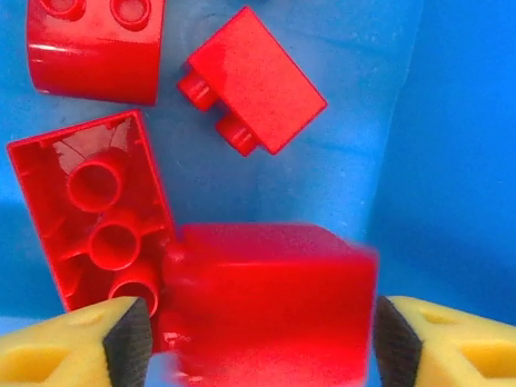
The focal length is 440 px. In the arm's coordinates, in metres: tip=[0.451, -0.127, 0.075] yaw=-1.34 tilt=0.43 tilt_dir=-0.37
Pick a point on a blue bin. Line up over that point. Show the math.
Blue bin: at (509, 109)
Going straight down, the gripper lands at: (261, 320)
Error right in the picture ≈ 0.060 m
Error up in the picture ≈ 0.045 m
Picture right, in the arm's axes = (cos(yaw), sin(yaw)) = (cos(-1.34), sin(-1.34)) = (0.229, -0.973)
Picture up, in the arm's axes = (-sin(yaw), cos(yaw)) = (0.973, 0.229)
Move = error right × picture right + error up × picture up = 0.060 × (0.229, -0.973) + 0.045 × (0.973, 0.229) = (0.058, -0.048) m
Target = tip + move = (0.451, -0.127) + (0.058, -0.048) = (0.509, -0.175) m
Length of the move = √(0.058² + (-0.048)²) = 0.075 m
Already lined up (within 0.02 m)? 0.075 ≥ 0.02, so no
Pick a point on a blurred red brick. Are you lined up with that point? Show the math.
Blurred red brick: at (265, 314)
Going straight down, the gripper lands at: (261, 320)
Error right in the picture ≈ 0.000 m
Error up in the picture ≈ 0.002 m
Picture right, in the arm's axes = (cos(yaw), sin(yaw)) = (cos(-1.34), sin(-1.34)) = (0.229, -0.973)
Picture up, in the arm's axes = (-sin(yaw), cos(yaw)) = (0.973, 0.229)
Move = error right × picture right + error up × picture up = 0.000 × (0.229, -0.973) + 0.002 × (0.973, 0.229) = (0.002, 0.000) m
Target = tip + move = (0.451, -0.127) + (0.002, 0.000) = (0.453, -0.127) m
Length of the move = √(0.002² + 0.000²) = 0.002 m
Lined up (within 0.02 m)? 0.002 < 0.02, so yes
